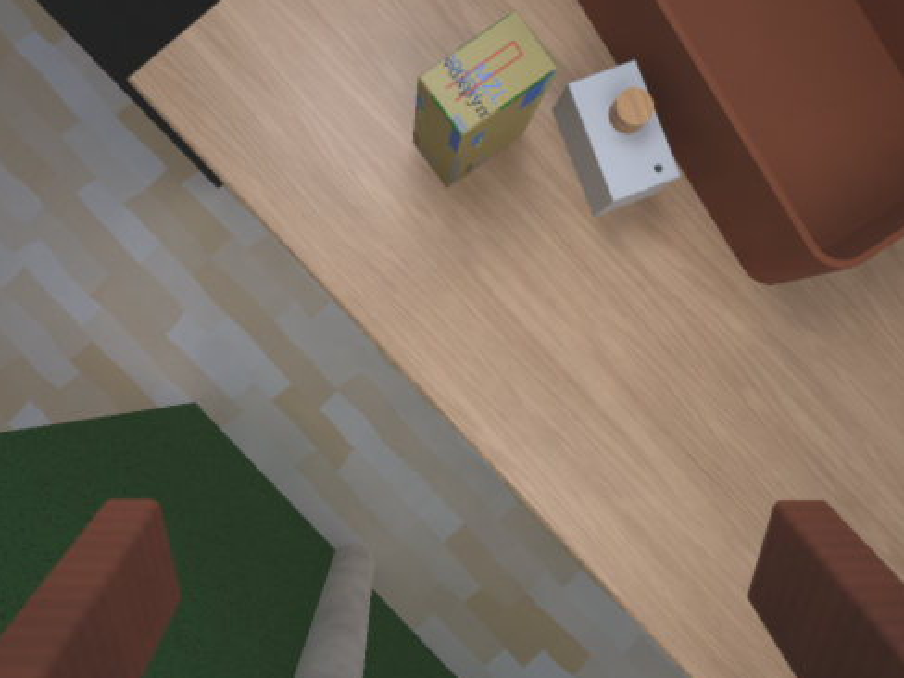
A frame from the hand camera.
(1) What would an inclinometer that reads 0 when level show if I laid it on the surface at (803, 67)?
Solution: 0°
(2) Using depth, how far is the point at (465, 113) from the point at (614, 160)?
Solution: 95 mm
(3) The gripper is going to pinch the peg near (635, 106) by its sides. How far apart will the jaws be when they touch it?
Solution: 20 mm
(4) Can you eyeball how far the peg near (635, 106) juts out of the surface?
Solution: 11 mm
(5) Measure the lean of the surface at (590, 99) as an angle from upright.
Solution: 90°
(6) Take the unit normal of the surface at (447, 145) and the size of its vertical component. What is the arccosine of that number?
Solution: 90°
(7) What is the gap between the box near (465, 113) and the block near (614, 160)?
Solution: 22 mm
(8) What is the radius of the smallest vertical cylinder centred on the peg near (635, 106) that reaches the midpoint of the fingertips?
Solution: 200 mm
